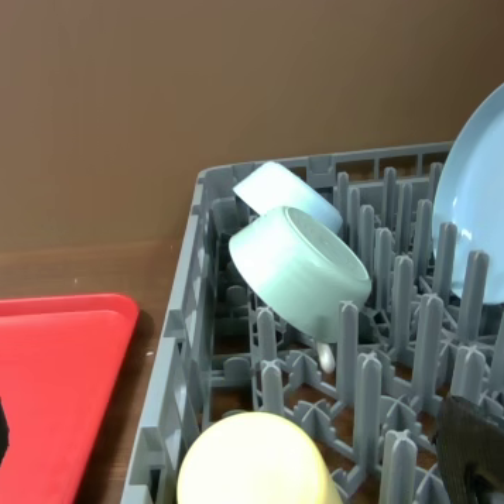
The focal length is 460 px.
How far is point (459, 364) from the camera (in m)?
0.24
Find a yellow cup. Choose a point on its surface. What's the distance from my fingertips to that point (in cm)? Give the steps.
Where the fingertips would meet: at (216, 416), depth ≈ 9.5 cm
Yellow cup: at (252, 459), depth ≈ 17.9 cm
Ahead = object depth - fingertip depth = 17.9 - 9.5 = 8.4 cm
Right of the fingertips ≈ 1.4 cm
Down from the fingertips ≈ 4.8 cm
Total distance = √(ahead² + right² + down²) = √(8.4² + 1.4² + 4.8²) = 9.8 cm
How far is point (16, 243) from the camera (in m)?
0.66
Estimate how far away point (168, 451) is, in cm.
21.9
